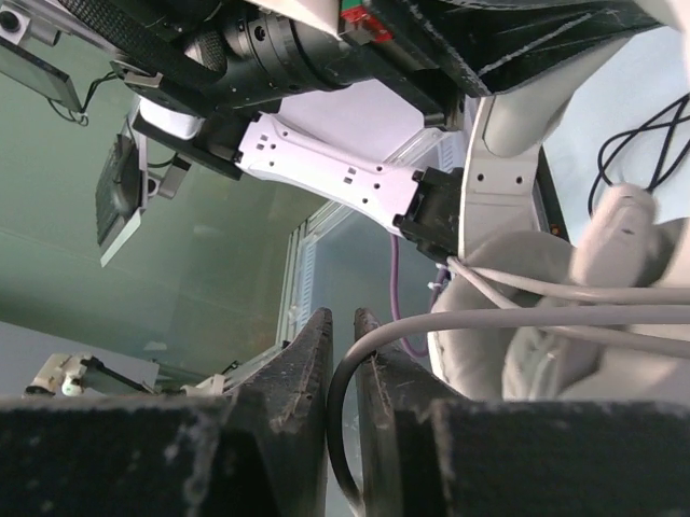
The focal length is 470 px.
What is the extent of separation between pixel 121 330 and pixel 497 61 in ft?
6.24

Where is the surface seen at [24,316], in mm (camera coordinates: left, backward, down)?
(1210, -1730, 217)

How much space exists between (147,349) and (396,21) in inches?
78.24

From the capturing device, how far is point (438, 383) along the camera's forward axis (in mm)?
84

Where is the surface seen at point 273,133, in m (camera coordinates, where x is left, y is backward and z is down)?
(0.080, -0.518, -0.140)

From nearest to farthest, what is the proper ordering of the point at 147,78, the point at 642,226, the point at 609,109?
the point at 642,226 < the point at 147,78 < the point at 609,109

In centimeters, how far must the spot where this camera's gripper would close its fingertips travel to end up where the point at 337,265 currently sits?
69.8

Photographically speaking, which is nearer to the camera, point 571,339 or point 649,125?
point 571,339

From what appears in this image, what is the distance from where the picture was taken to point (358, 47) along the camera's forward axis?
15.6cm

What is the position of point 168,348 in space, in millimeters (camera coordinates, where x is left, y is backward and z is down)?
(725, -1899, 370)

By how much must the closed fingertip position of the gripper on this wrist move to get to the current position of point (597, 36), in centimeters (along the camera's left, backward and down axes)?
(-9.9, -2.9, -10.4)

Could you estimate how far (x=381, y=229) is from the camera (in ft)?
2.52

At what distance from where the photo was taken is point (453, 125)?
207 mm

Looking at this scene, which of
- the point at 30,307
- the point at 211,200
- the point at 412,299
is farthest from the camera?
the point at 30,307

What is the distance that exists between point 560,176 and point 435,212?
17.6 cm

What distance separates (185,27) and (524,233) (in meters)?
0.18

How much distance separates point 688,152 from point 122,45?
44.4 cm

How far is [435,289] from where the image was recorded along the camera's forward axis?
0.59 meters

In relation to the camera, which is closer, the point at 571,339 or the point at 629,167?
the point at 571,339

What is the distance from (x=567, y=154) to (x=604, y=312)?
45.9cm

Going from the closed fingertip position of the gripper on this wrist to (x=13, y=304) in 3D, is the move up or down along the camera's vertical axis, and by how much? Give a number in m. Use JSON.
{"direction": "down", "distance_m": 0.149}

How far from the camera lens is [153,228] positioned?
1.46 meters

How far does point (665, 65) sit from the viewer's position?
44.8 cm

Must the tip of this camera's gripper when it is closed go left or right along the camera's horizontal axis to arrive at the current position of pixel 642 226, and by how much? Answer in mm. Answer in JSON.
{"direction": "right", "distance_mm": 73}

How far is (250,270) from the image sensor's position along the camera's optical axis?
1.62 meters

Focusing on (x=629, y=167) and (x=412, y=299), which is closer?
(x=629, y=167)

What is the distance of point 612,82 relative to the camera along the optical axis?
493mm
